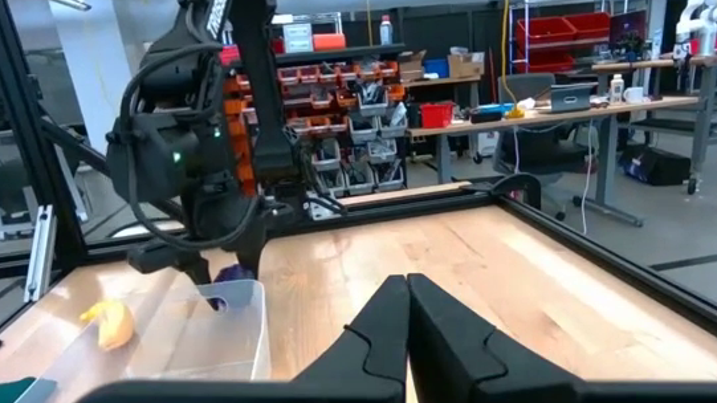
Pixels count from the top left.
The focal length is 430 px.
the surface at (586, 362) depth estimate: 34.7 cm
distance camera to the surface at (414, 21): 379.5 cm
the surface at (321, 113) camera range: 231.4 cm
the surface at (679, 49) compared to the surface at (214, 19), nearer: the surface at (214, 19)
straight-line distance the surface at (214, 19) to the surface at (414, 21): 365.3 cm
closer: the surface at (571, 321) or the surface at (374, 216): the surface at (571, 321)
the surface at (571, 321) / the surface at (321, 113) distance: 203.6 cm
